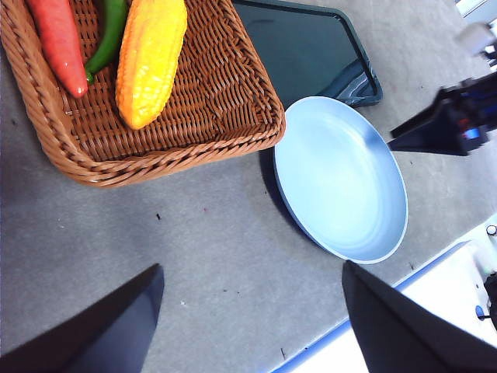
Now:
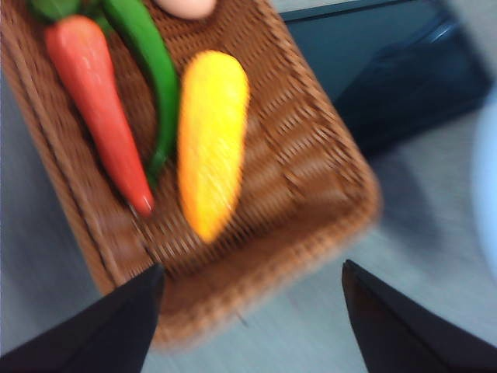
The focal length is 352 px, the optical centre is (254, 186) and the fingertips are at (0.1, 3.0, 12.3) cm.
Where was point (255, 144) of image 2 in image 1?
[187, 79]
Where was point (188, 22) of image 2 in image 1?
out of view
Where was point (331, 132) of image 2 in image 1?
[253, 70]
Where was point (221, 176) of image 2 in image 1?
[156, 70]
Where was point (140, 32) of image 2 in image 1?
out of view
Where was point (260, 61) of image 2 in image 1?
[199, 9]
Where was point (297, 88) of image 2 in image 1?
[228, 33]
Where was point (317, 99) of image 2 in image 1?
[244, 42]
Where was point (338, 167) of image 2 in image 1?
[255, 98]
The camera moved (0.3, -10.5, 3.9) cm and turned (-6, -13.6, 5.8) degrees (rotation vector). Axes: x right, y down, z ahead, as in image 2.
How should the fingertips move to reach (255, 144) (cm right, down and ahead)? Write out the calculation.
In image 1: (187, 79)
Lens distortion: small
Without the rotation = (187, 79) rotated by (6, 13.6, -5.8) degrees = (258, 43)
Parallax in y = 43 - 144 = -101 px
Pixels from centre = 43 - 186 = -143 px
Depth = (focal length * move down - pixels from centre * move ahead) / parallax = (352 * (-10.5) - (-143) * 3.9) / (-101) = (-3696 - (-557.7)) / (-101) = -3138.3 / (-101) = 31.1 cm
Right of the camera = (x - centre x) * depth / focal length = (255 - 254) * 31.1 / 352 = 0.1 cm
Down from the camera = (y - centre y) * depth / focal length = (144 - 186) * 31.1 / 352 = -3.7 cm
From the fingertips = (right, down, depth) - fingertips = (0.1, -3.7, 31.1) - (0.1, 3.0, 12.3) = (0.0, -6.7, 18.8) cm
Between the fingers? no
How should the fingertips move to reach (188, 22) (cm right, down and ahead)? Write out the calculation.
In image 1: out of view, so can't triangulate
Depth by eye ≈ 31.6 cm
Right of the camera = (x - centre x) * depth / focal length = (188 - 254) * 31.6 / 352 = -5.9 cm
Down from the camera = (y - centre y) * depth / focal length = (22 - 186) * 31.6 / 352 = -14.7 cm
From the fingertips = (right, down, depth) - fingertips = (-5.9, -14.7, 31.6) - (0.1, 3.0, 12.3) = (-6.0, -17.7, 19.3) cm
Between the fingers? no
